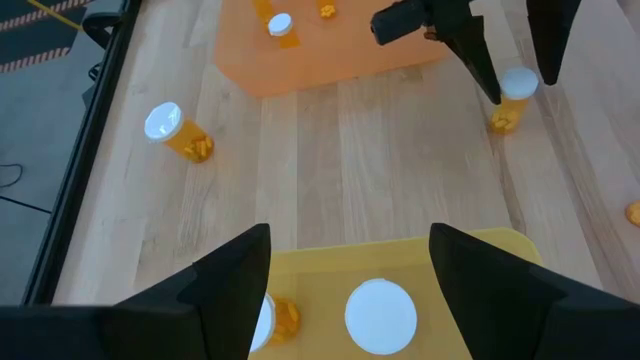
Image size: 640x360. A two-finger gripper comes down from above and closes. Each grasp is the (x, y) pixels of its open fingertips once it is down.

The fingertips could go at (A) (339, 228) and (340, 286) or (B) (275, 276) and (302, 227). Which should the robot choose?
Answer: A

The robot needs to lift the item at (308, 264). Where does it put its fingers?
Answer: [[336, 236], [336, 275]]

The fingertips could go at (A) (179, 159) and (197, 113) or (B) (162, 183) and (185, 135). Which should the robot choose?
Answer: A

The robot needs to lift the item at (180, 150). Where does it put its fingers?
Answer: [[161, 159], [200, 113]]

